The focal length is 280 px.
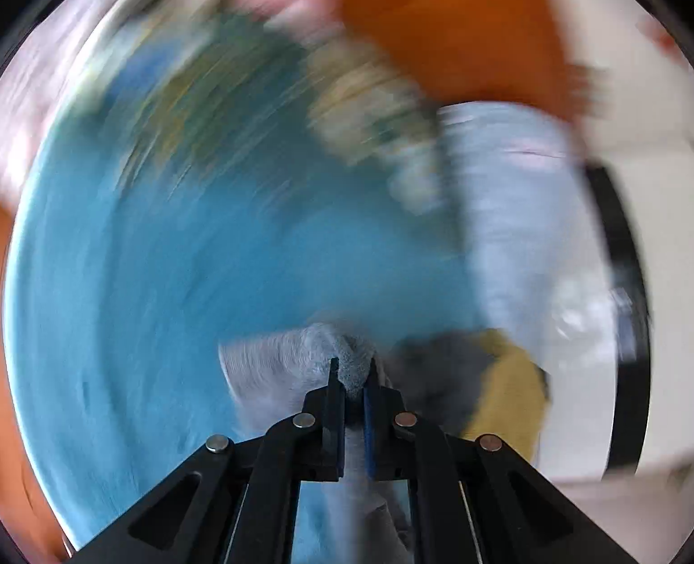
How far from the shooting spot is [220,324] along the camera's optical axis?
19.0cm

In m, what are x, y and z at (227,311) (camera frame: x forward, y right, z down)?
(0.197, -0.092, 0.022)

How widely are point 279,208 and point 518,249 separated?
2.013 ft

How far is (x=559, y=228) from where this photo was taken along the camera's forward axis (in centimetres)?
65.0

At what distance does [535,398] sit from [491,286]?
285mm

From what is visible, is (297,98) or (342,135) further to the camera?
(342,135)

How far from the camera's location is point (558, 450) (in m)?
0.890

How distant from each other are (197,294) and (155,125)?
0.158m

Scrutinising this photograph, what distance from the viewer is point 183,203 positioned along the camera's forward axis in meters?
0.185

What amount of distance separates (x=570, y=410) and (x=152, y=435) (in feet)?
5.159

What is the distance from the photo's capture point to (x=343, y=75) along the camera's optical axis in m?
0.406

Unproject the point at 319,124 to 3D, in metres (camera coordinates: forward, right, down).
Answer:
(0.331, -0.038, -0.215)

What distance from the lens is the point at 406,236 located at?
0.421m

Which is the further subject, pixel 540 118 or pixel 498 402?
pixel 540 118

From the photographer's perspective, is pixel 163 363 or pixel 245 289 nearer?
pixel 163 363

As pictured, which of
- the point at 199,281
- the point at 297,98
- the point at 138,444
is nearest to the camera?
the point at 138,444

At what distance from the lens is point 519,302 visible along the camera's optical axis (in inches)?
23.52

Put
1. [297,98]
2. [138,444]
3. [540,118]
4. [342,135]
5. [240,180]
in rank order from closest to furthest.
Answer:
[138,444]
[240,180]
[297,98]
[342,135]
[540,118]

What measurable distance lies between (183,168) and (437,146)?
2.131ft

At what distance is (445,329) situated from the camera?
45.1 cm

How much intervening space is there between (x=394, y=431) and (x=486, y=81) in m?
0.938

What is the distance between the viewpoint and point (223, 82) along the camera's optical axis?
0.224 m

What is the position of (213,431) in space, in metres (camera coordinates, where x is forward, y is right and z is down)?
(0.163, -0.098, 0.108)
